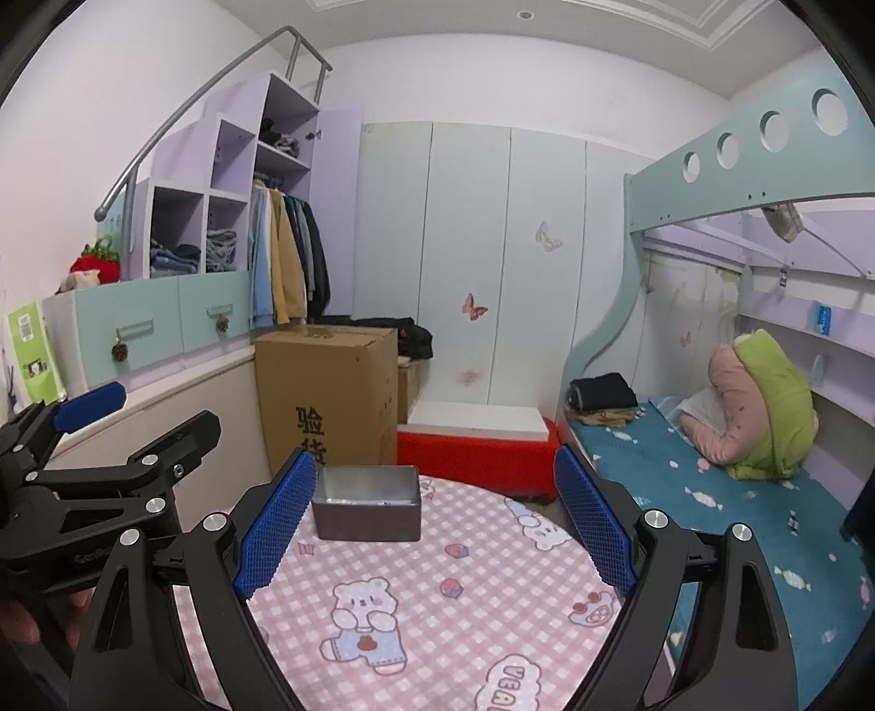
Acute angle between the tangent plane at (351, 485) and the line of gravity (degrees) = 2
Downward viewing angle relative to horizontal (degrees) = 13
